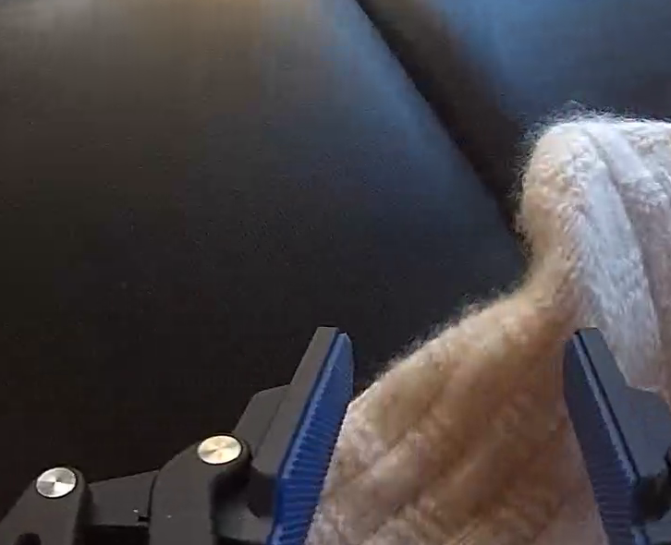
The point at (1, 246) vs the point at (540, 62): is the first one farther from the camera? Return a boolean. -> false
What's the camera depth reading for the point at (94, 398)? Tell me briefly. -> 6.3 inches, roughly.
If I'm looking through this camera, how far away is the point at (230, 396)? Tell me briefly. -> It's about 6.6 inches away.
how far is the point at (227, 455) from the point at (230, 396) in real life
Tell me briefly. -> I'd say 3.4 inches.
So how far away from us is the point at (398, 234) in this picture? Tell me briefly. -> That's 8.0 inches.
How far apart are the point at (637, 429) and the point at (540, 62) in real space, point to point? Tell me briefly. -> Somewhere around 9.5 inches.
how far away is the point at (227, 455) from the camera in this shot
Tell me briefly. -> Around 3.3 inches.
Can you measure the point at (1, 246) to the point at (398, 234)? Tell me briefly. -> Approximately 5.7 inches.
